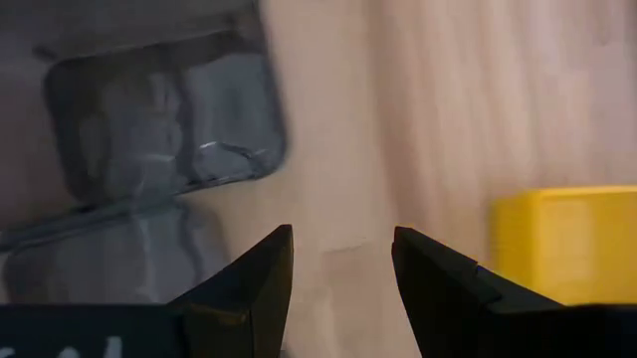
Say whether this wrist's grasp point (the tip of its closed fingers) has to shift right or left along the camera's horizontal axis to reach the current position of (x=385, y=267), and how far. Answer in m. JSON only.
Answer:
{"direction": "right", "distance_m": 0.050}

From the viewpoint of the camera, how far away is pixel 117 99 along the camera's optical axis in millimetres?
267

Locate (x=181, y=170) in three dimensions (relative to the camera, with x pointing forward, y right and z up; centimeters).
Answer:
(27.2, -11.5, 0.8)

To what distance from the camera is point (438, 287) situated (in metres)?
0.075

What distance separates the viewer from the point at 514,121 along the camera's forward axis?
0.984 feet

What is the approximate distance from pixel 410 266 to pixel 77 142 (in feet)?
0.950

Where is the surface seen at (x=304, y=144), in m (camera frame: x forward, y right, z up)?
(0.281, -0.012, 0.031)

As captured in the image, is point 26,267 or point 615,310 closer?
point 615,310

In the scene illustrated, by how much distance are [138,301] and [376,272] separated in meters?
0.204

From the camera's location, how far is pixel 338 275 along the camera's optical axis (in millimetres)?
284

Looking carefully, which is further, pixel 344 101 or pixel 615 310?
pixel 344 101

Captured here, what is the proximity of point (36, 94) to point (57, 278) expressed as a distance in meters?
0.152

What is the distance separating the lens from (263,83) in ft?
0.912

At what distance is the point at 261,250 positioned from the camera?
0.083m

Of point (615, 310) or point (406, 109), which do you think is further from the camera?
point (406, 109)

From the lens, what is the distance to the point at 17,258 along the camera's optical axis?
0.260 m

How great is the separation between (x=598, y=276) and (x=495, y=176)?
0.137 meters

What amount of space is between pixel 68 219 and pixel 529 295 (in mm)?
318

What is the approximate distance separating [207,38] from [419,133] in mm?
202

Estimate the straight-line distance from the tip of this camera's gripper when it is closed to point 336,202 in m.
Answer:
0.174

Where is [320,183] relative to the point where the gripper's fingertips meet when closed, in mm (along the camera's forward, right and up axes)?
(173, -8, 16)

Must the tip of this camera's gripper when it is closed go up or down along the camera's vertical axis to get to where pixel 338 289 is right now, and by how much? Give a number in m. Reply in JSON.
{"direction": "down", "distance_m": 0.078}

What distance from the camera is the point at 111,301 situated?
266 mm

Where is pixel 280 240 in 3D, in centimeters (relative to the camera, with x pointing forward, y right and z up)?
(9.1, -1.1, -1.7)

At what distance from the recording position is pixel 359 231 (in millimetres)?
285
